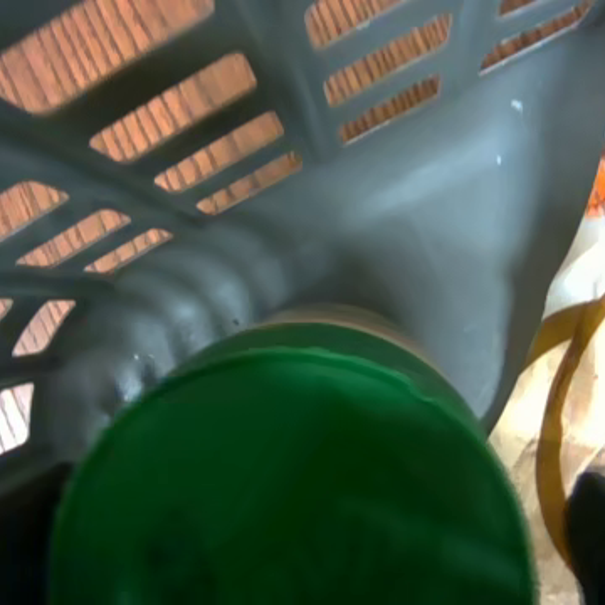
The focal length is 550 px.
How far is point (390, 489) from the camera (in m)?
0.074
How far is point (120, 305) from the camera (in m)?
0.151
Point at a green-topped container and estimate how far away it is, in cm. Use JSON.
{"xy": [293, 481], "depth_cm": 7.4}
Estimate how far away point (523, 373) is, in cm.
14.5
